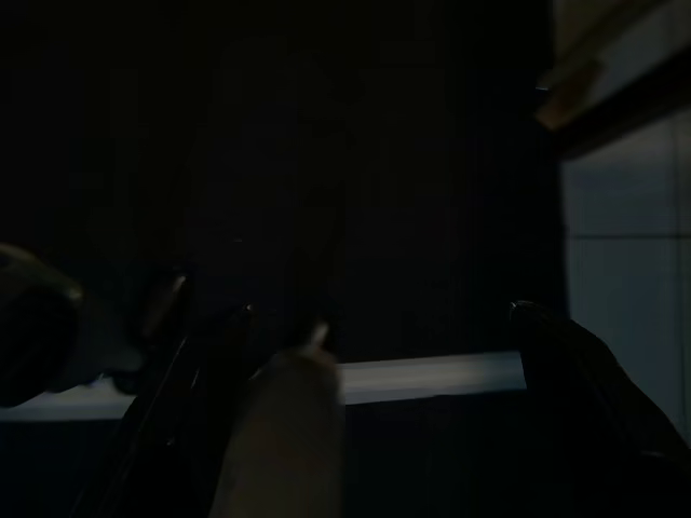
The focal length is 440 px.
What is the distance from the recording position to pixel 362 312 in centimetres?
62.9

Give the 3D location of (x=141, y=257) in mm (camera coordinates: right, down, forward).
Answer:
(-291, 6, 618)

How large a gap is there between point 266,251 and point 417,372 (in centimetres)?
27.8

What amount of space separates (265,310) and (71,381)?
0.903 feet

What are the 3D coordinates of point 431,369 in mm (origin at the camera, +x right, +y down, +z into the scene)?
(122, 168, 627)

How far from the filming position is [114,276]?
61.1 cm

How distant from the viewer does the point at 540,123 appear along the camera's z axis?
2.315 feet

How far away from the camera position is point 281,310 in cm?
61.9

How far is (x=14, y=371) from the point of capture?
0.991 feet

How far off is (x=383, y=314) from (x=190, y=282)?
27.9cm

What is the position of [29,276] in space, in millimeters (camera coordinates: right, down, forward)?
(-226, 17, 309)

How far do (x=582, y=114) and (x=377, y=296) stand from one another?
388 millimetres

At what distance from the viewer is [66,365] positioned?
35.3cm

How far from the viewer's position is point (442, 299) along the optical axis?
2.109 feet

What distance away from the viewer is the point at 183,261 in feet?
2.040

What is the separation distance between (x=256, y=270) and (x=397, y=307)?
211mm

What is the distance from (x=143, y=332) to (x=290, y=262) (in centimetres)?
22.0

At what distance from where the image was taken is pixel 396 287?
2.096 ft
